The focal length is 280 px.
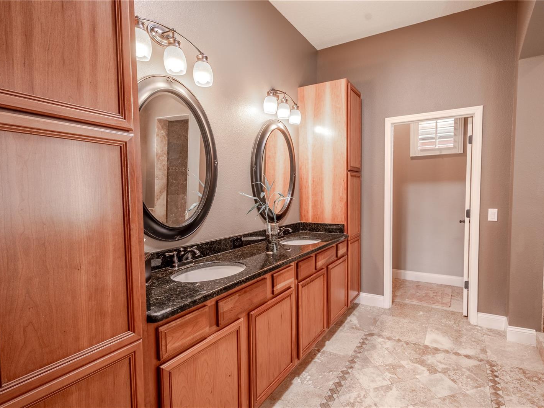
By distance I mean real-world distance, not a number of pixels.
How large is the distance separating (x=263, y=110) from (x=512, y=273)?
2.70 meters

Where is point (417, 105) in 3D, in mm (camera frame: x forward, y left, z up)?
(2927, -1579, 1067)

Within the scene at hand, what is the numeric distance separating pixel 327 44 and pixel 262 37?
117cm

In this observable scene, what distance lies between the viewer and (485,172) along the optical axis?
2634 mm

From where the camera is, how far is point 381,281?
10.5ft

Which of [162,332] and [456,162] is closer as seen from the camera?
[162,332]

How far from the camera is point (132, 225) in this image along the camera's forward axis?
3.11 feet

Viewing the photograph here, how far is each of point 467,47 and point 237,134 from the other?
8.14 feet

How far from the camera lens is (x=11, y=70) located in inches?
27.5

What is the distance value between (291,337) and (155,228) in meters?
1.16

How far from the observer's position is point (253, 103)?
242cm

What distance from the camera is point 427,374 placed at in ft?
6.56

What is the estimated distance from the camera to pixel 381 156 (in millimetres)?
3136

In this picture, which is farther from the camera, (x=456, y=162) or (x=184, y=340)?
(x=456, y=162)

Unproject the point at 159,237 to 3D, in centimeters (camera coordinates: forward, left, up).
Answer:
(167, 66, -20)

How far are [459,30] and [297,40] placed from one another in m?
1.65

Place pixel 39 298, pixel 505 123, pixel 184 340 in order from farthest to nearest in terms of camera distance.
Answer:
pixel 505 123 > pixel 184 340 > pixel 39 298

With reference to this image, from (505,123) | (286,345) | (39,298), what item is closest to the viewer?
(39,298)

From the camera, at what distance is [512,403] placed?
1695 millimetres

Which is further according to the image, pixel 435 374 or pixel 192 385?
pixel 435 374

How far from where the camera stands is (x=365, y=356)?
224cm

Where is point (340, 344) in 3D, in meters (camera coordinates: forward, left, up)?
(2.45, -0.62, -1.26)

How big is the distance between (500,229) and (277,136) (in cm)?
236
